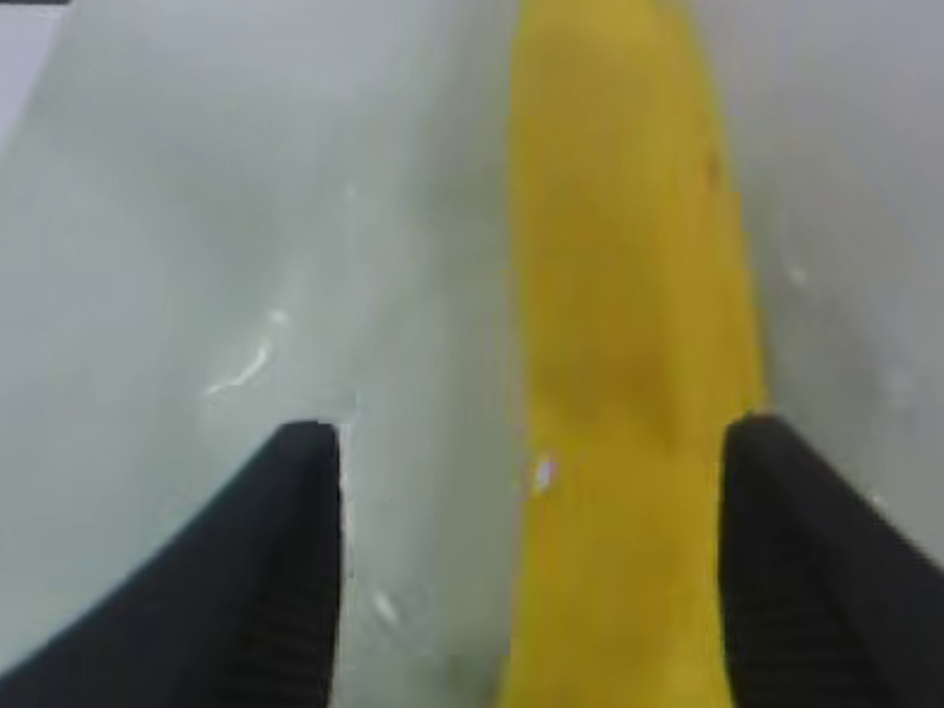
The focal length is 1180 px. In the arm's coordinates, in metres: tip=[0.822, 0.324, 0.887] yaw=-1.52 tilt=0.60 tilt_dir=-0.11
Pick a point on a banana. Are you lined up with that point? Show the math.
Banana: at (629, 379)
Going straight down, the gripper lands at: (465, 484)
Offset right in the image ≈ 0.023 m
Offset up in the image ≈ 0.017 m
Image right, in the arm's axes = (cos(yaw), sin(yaw)) = (cos(-1.52), sin(-1.52)) = (0.051, -0.999)
Image up, in the arm's axes = (-sin(yaw), cos(yaw)) = (0.999, 0.051)
Move = offset right · image right + offset up · image up = 0.023 · (0.051, -0.999) + 0.017 · (0.999, 0.051) = (0.018, -0.022) m
New position = tip + move = (0.822, 0.324) + (0.018, -0.022) = (0.840, 0.302) m
Length of the move = √(0.018² + (-0.022)²) = 0.028 m
Lined up (within 0.02 m)? 0.028 ≥ 0.02, so no
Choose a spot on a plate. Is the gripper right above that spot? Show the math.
Plate: at (128, 379)
Going straight down, the gripper lands at: (465, 484)
Offset right in the image ≈ -0.063 m
Offset up in the image ≈ 0.018 m
Image right, in the arm's axes = (cos(yaw), sin(yaw)) = (cos(-1.52), sin(-1.52)) = (0.051, -0.999)
Image up, in the arm's axes = (-sin(yaw), cos(yaw)) = (0.999, 0.051)
Move = offset right · image right + offset up · image up = -0.063 · (0.051, -0.999) + 0.018 · (0.999, 0.051) = (0.015, 0.064) m
New position = tip + move = (0.822, 0.324) + (0.015, 0.064) = (0.837, 0.388) m
Length of the move = √(0.015² + 0.064²) = 0.066 m
Lined up (within 0.02 m)? 0.066 ≥ 0.02, so no
